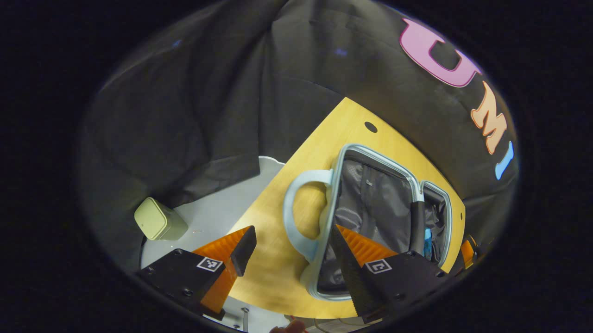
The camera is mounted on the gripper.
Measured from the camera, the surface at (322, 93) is 547 millimeters away.
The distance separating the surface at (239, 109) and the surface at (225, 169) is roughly 392 millimeters.
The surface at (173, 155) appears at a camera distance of 422 millimeters.
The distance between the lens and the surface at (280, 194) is 233 millimeters.
